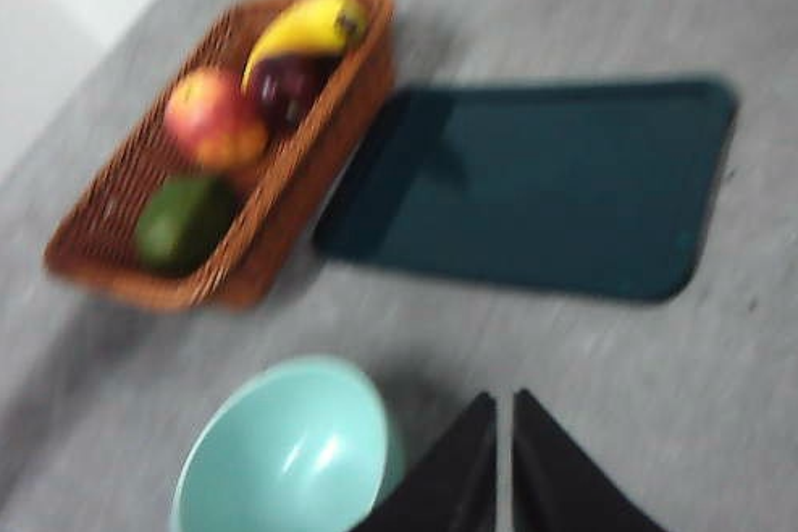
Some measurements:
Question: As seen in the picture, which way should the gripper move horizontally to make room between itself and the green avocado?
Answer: right

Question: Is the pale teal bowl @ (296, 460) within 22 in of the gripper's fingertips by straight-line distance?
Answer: Yes.

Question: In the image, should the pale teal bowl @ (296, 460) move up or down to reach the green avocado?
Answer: up

